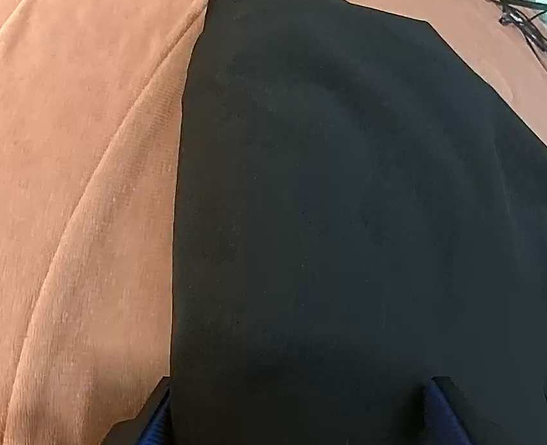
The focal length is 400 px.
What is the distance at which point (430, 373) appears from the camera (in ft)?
0.393

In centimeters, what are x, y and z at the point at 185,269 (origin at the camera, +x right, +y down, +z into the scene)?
(-2.6, 1.4, 11.5)

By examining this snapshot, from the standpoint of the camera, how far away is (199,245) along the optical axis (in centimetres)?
11.6

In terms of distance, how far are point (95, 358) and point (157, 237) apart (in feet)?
0.155

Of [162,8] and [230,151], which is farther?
[162,8]

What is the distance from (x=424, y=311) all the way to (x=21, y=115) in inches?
6.77

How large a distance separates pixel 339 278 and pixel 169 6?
170 millimetres

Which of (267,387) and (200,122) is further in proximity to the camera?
(200,122)

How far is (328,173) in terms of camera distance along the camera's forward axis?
0.432ft

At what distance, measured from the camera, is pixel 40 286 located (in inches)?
4.38

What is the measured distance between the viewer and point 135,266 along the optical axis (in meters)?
0.128

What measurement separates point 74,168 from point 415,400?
5.66 inches

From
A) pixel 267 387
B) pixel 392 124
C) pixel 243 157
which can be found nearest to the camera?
pixel 267 387

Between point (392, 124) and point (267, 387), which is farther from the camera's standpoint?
point (392, 124)

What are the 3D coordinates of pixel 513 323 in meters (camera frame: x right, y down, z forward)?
(0.111, 0.044, 0.154)

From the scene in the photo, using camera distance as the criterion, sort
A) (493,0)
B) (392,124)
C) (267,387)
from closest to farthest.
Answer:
(267,387) → (392,124) → (493,0)

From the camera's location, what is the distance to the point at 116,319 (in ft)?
0.386

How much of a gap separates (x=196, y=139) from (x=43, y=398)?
10.1cm

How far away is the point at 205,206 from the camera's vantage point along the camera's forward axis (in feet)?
0.401

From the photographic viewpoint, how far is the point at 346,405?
0.335 ft

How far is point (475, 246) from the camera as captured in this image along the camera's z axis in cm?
15.8

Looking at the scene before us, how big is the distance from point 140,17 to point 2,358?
16.7 cm

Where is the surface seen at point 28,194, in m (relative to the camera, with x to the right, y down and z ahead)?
(-0.087, -0.013, 0.121)
